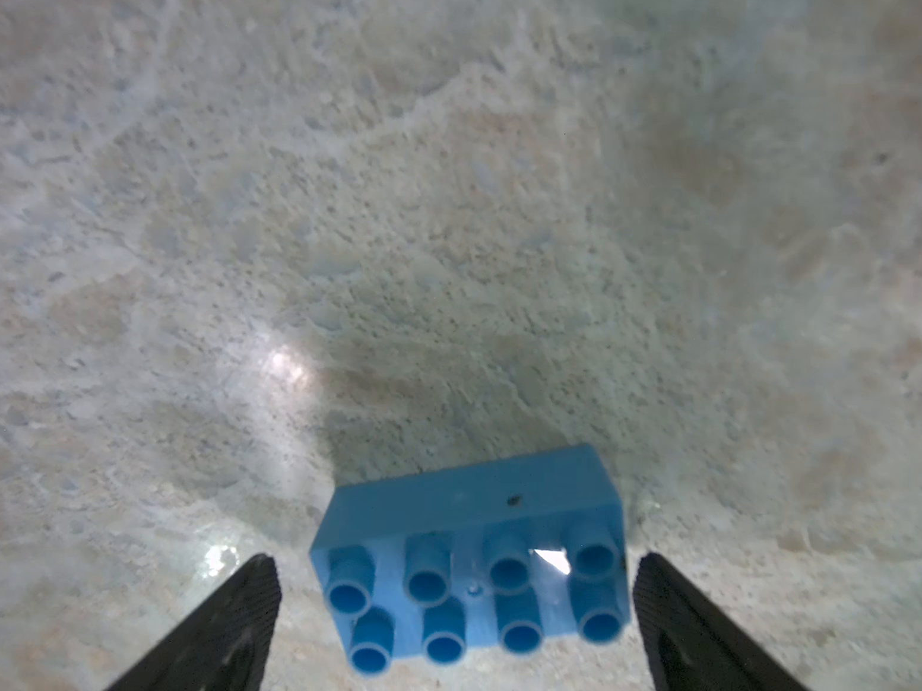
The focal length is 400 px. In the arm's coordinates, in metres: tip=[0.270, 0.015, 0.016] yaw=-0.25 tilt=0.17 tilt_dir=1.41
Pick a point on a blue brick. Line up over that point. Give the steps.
Blue brick: pixel (466, 503)
Going straight down, the gripper lands at: (455, 569)
Error right in the image ≈ 0.003 m
Error up in the image ≈ 0.020 m
Image right, in the arm's axes = (cos(yaw), sin(yaw)) = (cos(-0.25), sin(-0.25)) = (0.969, -0.247)
Image up, in the arm's axes = (-sin(yaw), cos(yaw)) = (0.247, 0.969)
Move = error right * image right + error up * image up = 0.003 * (0.969, -0.247) + 0.020 * (0.247, 0.969) = (0.008, 0.019) m
New position = tip + move = (0.270, 0.015) + (0.008, 0.019) = (0.278, 0.034) m
Length of the move = sqrt(0.008^2 + 0.019^2) = 0.021 m
Lined up already (within 0.02 m)? 0.021 >= 0.02, so no
